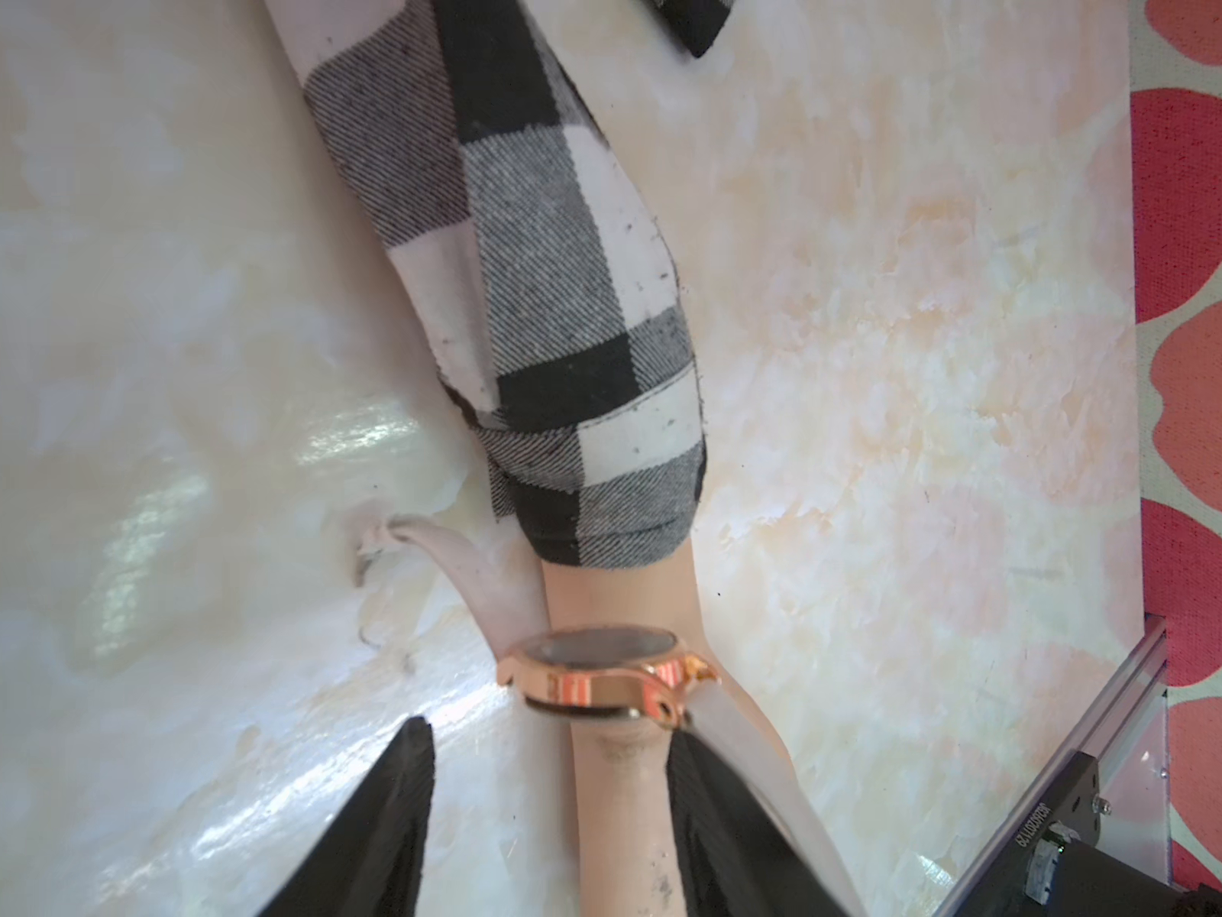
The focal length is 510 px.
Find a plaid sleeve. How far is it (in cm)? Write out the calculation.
Pixel: (511, 218)
Endpoints: (413, 303), (639, 198)
Span in the image = sqrt((639 - 413)^2 + (303 - 198)^2) = 249 px
Actual span: about 5.0 cm
Distance = focal length * actual span / span in the image = 510 * 5.0 / 249 = 10.2 cm
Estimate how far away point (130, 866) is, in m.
0.11
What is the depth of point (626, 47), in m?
0.16
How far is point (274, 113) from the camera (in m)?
0.12
